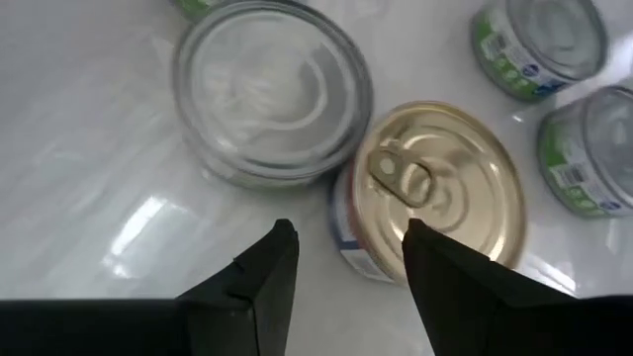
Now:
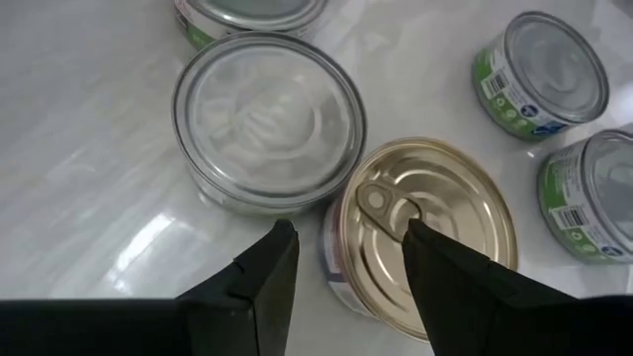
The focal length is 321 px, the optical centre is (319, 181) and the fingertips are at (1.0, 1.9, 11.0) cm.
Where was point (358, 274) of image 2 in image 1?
[373, 239]
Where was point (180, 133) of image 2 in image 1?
[181, 108]
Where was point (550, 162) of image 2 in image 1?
[551, 121]
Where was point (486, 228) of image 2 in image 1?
[494, 189]
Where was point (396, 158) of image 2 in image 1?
[405, 123]
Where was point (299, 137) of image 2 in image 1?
[305, 105]
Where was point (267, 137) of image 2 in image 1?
[272, 106]
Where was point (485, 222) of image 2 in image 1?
[492, 183]
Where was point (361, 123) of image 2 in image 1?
[367, 87]
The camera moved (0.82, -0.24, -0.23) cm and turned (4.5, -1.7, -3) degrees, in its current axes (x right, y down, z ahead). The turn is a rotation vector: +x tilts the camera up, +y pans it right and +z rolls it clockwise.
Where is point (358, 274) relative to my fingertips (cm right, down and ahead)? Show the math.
Same point in image 1: (373, 239)
Lens distortion: small
Corrected for the turn = (373, 239) rotated by (-4.5, 1.7, 3) degrees = (380, 269)
Disparity in x = 380 - 358 = 22 px
Pixels from centre = 380 - 319 = 61 px
Depth = (focal length · move right - pixels from centre · move ahead) / disparity = (321 · 0.82 - 61 · (-0.23)) / 22 = (263.22 - (-14.03)) / 22 = 277.25 / 22 = 12.6 cm
Right of the camera = (x - centre x) · depth / focal length = (358 - 319) · 12.6 / 321 = 1.5 cm
Down from the camera = (y - centre y) · depth / focal length = (274 - 181) · 12.6 / 321 = 3.7 cm
Offset = (right, down, depth) - fingertips = (1.5, 3.7, 12.6) - (1.0, 1.9, 11.0) = (0.5, 1.8, 1.6) cm
Between the fingers? no
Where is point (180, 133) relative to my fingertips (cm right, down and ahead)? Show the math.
Same point in image 1: (181, 108)
Lens distortion: small
Corrected for the turn = (181, 108) rotated by (-4.5, 1.7, 3) degrees = (197, 128)
Disparity in x = 197 - 180 = 17 px
Pixels from centre = 197 - 319 = -122 px
Depth = (focal length · move right - pixels from centre · move ahead) / disparity = (321 · 0.82 - (-122) · (-0.23)) / 17 = (263.22 - 28.06) / 17 = 235.16 / 17 = 13.8 cm
Right of the camera = (x - centre x) · depth / focal length = (180 - 319) · 13.8 / 321 = -6.0 cm
Down from the camera = (y - centre y) · depth / focal length = (133 - 181) · 13.8 / 321 = -2.1 cm
Offset = (right, down, depth) - fingertips = (-6.0, -2.1, 13.8) - (1.0, 1.9, 11.0) = (-7.0, -4.0, 2.8) cm
Between the fingers? no
